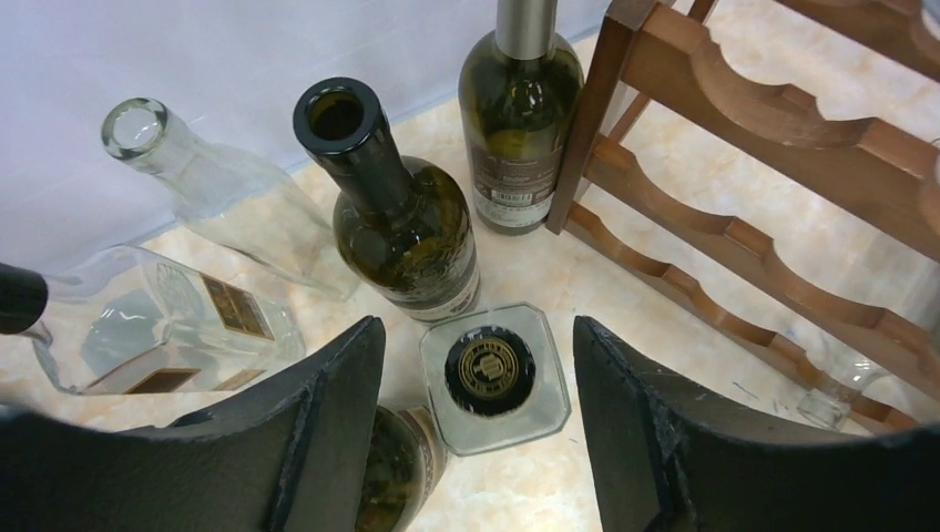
> Suppose someone mistakenly exchanged the positions of the black cap @ (24, 288) and the bottle @ (402, 229). Would the black cap @ (24, 288) end up on the left or right of the bottle @ (402, 229) from this camera's view?
A) left
B) right
B
> Sliding the black cap @ (24, 288) toward the silver cap @ (527, 49)? Push it right or left, as the camera sees it?
A) left
B) right
B
> Which vertical edge of the frame is not the closest one to the wine rack @ (657, 52), left or right?
A) right
B) left
B
